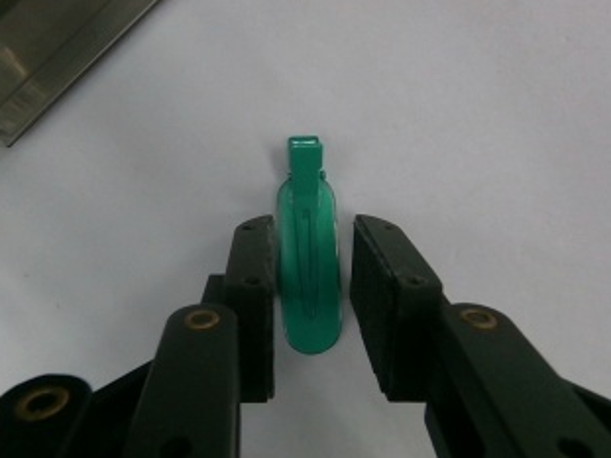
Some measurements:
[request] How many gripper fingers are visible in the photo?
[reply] There are two gripper fingers.
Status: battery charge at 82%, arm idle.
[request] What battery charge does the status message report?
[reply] 82%
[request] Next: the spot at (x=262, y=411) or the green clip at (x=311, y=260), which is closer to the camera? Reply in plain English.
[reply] The spot at (x=262, y=411) and the green clip at (x=311, y=260) differ in depth, and the closer of them is the green clip at (x=311, y=260).
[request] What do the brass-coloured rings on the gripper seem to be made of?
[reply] They seem to be made of metal.
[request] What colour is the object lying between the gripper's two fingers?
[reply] Green
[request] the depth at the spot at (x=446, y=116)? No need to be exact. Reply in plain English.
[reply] The camera sees the spot at (x=446, y=116) at a depth of 11 cm.
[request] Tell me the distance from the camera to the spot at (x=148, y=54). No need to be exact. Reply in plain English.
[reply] The depth of the spot at (x=148, y=54) is 10 cm.
